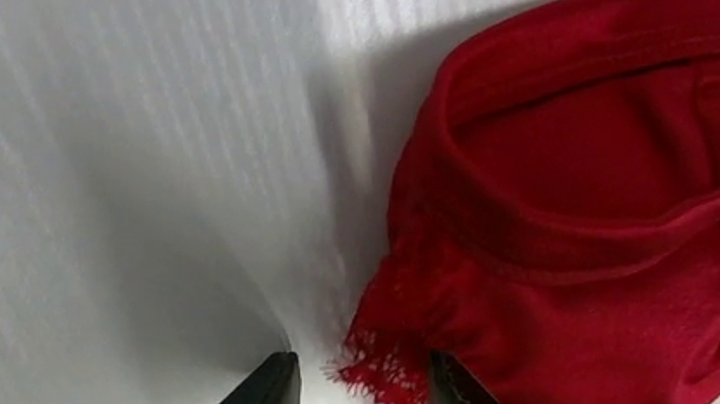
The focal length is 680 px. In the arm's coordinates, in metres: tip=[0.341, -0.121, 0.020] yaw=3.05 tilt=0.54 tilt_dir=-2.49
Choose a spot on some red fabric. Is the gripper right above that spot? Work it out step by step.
Red fabric: pixel (630, 160)
Going straight down, the gripper lands at: (354, 361)
Error right in the picture ≈ 0.053 m
Error up in the picture ≈ 0.044 m
Picture right, in the arm's axes = (cos(yaw), sin(yaw)) = (cos(3.05), sin(3.05)) = (-0.996, 0.091)
Picture up, in the arm's axes = (-sin(yaw), cos(yaw)) = (-0.091, -0.996)
Move = error right × picture right + error up × picture up = 0.053 × (-0.996, 0.091) + 0.044 × (-0.091, -0.996) = (-0.057, -0.039) m
Goal = tip + move = (0.341, -0.121) + (-0.057, -0.039) = (0.284, -0.160) m
Length of the move = √((-0.057)² + (-0.039)²) = 0.069 m
Lined up (within 0.02 m)? 0.069 ≥ 0.02, so no
